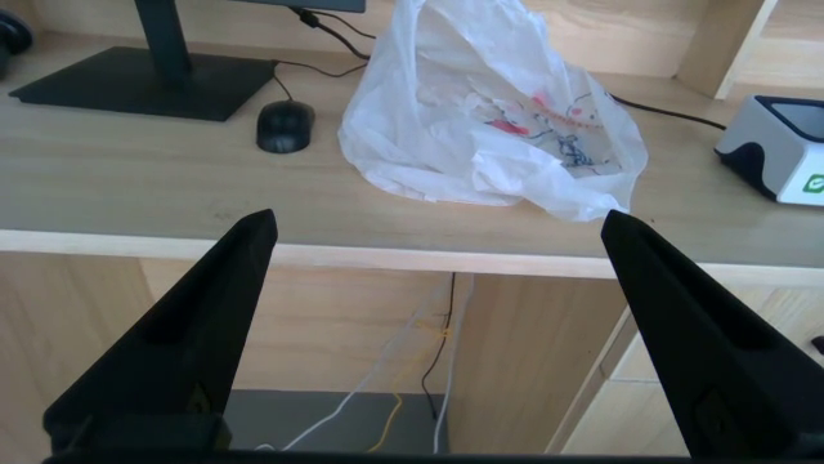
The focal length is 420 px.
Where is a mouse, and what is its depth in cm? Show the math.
Position in the image: (287, 116)
Edges: (258, 126), (312, 126)
Size in pixels = 312 - 258 = 54 px
True size ≈ 5.0 cm
Distance from the camera = focal length · true size / size in pixels = 420 · 5.0 / 54 = 38.9 cm
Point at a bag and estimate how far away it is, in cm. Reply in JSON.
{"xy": [468, 141], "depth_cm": 29.1}
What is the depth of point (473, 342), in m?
0.881
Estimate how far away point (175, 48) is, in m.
0.492
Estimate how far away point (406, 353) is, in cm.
106.8
